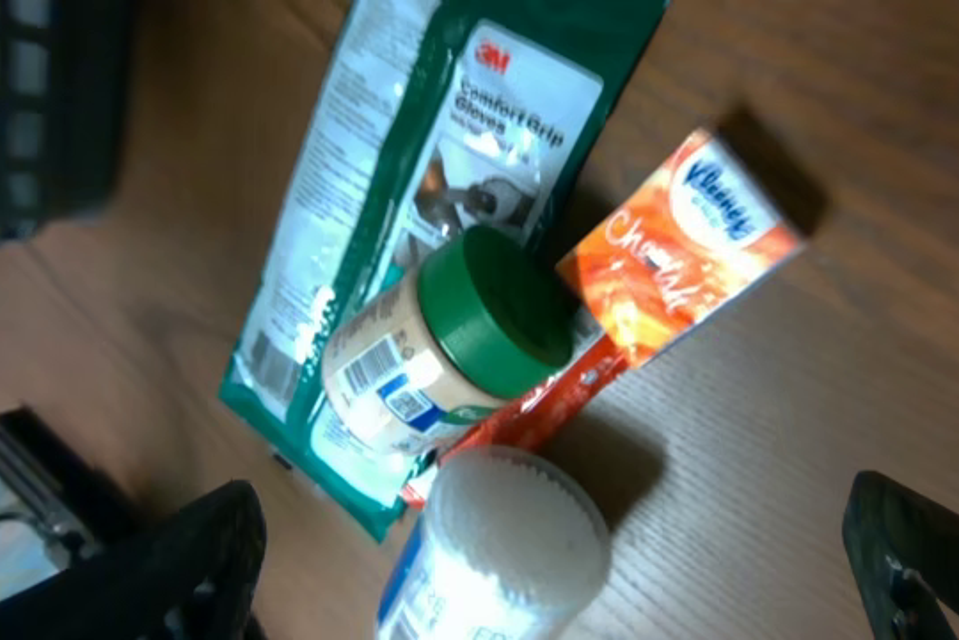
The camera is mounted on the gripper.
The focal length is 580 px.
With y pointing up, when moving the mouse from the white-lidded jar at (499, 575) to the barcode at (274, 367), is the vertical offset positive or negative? positive
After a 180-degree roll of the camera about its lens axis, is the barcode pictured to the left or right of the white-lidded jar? right
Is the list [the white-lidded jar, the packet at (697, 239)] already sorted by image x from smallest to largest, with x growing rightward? yes
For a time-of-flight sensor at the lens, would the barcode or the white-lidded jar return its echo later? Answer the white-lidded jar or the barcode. the barcode
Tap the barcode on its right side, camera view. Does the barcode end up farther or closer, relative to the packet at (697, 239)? farther
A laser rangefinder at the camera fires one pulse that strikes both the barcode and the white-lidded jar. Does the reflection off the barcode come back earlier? no
